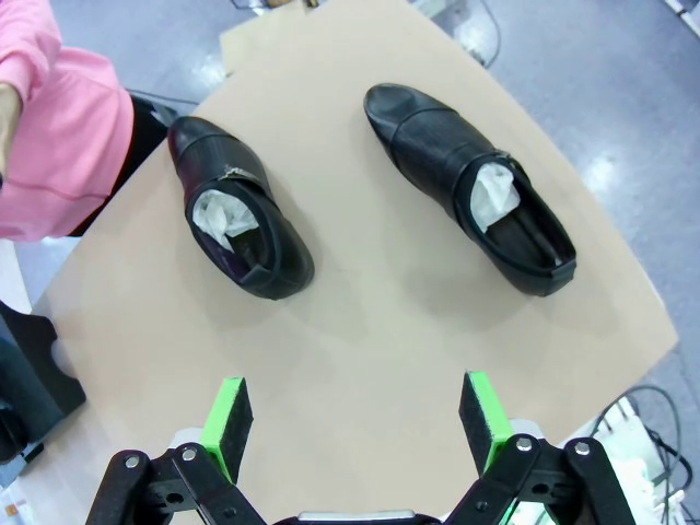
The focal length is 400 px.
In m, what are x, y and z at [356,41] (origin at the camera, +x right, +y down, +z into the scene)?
(0.007, -0.282, 0.433)

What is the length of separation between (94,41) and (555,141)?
8.170 feet

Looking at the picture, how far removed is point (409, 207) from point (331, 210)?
0.09 m

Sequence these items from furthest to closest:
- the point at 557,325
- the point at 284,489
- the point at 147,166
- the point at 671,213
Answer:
the point at 671,213, the point at 147,166, the point at 284,489, the point at 557,325

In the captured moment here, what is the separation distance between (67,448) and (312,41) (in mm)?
771

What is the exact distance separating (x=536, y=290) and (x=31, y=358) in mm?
677

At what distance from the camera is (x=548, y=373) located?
371 millimetres

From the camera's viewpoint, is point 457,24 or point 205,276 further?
point 457,24

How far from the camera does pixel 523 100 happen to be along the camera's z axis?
3.966 feet

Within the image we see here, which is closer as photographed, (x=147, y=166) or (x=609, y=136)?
(x=147, y=166)

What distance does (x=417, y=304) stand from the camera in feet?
1.33

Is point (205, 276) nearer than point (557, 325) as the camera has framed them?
No

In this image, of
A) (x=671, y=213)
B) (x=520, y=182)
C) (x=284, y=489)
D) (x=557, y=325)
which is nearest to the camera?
(x=520, y=182)

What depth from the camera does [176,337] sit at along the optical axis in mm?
473

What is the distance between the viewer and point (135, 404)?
490mm

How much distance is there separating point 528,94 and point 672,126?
59.9 centimetres

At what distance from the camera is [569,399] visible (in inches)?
14.33

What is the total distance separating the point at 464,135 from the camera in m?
0.34

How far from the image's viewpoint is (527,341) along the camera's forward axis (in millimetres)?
378

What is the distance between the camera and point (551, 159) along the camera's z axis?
0.38 meters

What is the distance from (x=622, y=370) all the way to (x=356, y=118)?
41.0cm

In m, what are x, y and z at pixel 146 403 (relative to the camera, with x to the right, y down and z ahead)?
(-0.285, 0.185, 0.485)

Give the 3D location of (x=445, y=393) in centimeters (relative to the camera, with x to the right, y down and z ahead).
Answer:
(10.0, 12.8, 39.6)
